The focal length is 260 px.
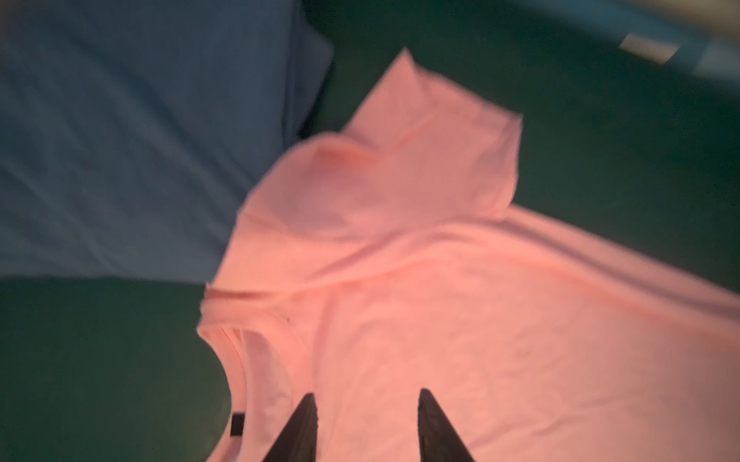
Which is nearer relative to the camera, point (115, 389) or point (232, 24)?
point (232, 24)

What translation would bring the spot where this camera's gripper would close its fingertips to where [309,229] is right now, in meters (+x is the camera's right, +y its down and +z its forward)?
(-0.040, -0.055, 0.091)

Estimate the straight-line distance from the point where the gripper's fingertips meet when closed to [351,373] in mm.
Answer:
139

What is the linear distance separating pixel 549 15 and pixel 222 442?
1.475 ft

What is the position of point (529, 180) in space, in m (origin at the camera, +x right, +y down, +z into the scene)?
(0.148, -0.047, 0.235)

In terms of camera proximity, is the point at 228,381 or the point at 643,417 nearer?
the point at 228,381

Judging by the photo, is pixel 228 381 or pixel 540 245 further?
pixel 540 245

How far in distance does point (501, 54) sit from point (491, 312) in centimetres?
22.0

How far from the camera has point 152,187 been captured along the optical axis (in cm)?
15.6

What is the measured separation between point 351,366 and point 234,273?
121 mm

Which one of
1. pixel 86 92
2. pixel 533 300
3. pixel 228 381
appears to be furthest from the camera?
pixel 533 300

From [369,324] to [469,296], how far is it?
92 millimetres

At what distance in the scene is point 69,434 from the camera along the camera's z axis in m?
0.21

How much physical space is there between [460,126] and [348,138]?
0.330 ft

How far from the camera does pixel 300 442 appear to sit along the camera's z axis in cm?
6.9

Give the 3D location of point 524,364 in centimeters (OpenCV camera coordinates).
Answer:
(14.1, 10.7, 23.1)

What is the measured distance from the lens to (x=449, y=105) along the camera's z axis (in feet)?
0.75

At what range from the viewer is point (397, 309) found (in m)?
0.23

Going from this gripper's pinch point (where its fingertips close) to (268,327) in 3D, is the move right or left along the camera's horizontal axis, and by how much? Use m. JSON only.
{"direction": "left", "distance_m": 0.081}

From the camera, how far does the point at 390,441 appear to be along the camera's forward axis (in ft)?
0.73

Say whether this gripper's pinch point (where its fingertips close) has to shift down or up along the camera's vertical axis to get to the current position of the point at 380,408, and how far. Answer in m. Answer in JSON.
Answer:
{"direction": "down", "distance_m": 0.087}

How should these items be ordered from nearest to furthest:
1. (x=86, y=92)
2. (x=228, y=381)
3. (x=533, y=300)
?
(x=86, y=92) → (x=228, y=381) → (x=533, y=300)

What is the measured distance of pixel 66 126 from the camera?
0.14 m

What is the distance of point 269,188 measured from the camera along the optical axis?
16.2 cm

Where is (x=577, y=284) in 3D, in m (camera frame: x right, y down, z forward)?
(0.192, 0.041, 0.235)

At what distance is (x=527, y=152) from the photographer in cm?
23.6

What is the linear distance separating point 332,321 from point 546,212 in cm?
21.2
